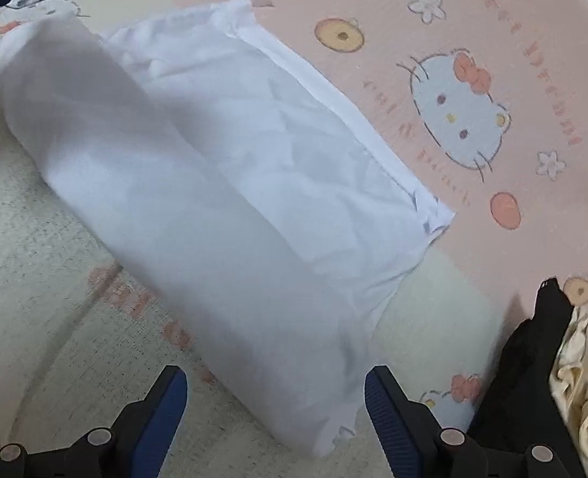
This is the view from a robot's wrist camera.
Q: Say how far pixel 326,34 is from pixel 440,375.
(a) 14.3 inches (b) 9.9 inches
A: (a)
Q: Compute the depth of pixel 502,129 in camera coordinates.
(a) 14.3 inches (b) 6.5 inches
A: (a)
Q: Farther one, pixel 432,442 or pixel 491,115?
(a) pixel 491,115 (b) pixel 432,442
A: (a)
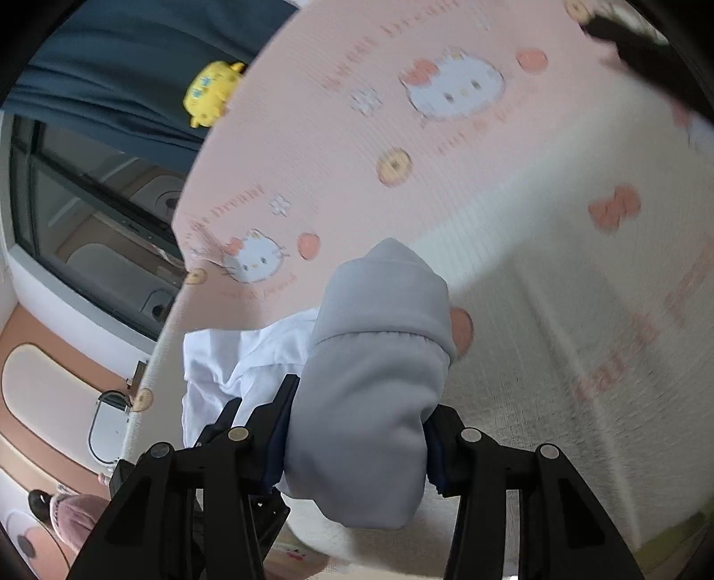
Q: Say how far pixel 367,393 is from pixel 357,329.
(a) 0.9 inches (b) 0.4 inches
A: (a)
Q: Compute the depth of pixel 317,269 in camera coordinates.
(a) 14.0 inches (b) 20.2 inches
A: (b)
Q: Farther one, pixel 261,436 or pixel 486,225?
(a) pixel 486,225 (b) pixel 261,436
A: (a)
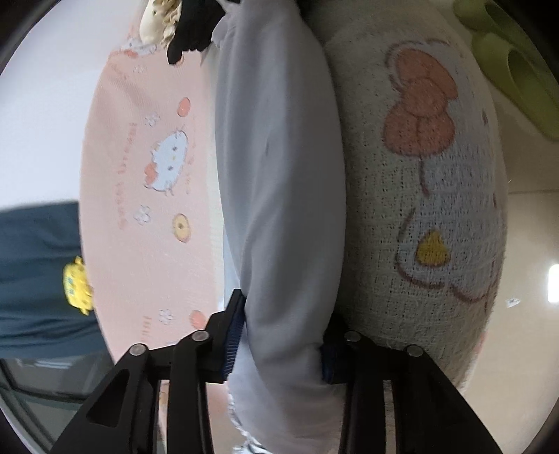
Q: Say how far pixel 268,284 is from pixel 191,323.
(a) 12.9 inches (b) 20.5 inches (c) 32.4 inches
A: (b)
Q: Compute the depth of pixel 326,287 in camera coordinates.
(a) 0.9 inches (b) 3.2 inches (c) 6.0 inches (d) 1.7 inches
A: (b)
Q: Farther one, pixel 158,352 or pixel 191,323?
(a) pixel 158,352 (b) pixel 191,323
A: (b)
